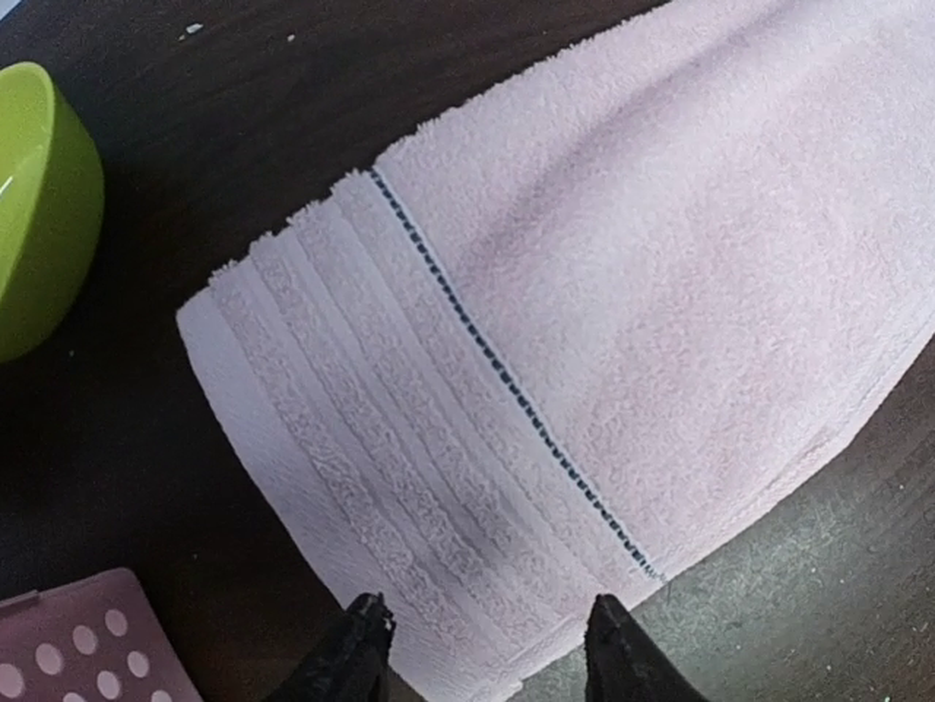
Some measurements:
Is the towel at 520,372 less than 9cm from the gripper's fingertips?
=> yes
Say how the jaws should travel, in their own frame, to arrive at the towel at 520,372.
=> right: 1.0cm / up: 2.9cm / forward: 6.0cm
